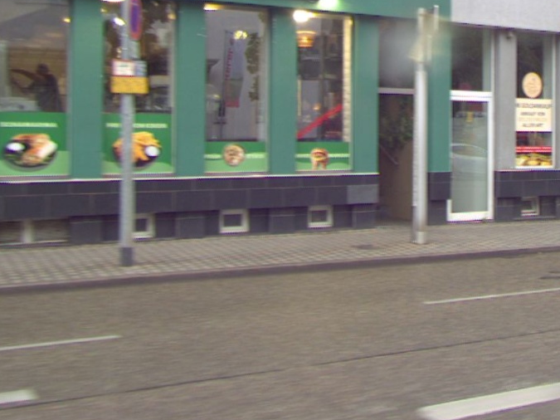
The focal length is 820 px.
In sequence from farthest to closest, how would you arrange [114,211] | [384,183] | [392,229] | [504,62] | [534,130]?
[534,130] > [384,183] > [504,62] > [392,229] > [114,211]

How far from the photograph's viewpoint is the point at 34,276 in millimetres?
9635

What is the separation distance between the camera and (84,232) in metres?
12.2

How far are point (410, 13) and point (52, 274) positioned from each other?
7.55m

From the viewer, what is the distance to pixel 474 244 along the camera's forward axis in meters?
12.2

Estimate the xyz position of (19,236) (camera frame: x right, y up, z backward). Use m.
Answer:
(-3.64, -0.33, -12.08)

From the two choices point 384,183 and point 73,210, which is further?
point 384,183

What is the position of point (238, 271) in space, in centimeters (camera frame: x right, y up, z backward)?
(-50, -73, -1043)

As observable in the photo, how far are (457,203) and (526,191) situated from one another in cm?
139

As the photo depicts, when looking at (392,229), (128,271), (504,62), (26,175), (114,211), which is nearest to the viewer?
(128,271)

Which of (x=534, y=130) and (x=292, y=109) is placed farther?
(x=534, y=130)

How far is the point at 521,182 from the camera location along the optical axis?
608 inches

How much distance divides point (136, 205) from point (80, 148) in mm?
1136

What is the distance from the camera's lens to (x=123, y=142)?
34.6 feet

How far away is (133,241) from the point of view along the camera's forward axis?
39.5ft

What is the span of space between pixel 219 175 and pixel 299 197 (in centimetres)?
146

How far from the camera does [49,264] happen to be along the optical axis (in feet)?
33.9

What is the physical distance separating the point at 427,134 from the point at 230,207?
12.6 feet

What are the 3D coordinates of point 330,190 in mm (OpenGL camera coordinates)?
(864, 315, -13758)

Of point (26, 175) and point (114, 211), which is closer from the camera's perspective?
point (26, 175)

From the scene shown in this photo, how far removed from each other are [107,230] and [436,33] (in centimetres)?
657

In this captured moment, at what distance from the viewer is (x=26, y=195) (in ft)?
38.7

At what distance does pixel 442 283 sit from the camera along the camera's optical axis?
9.01 meters
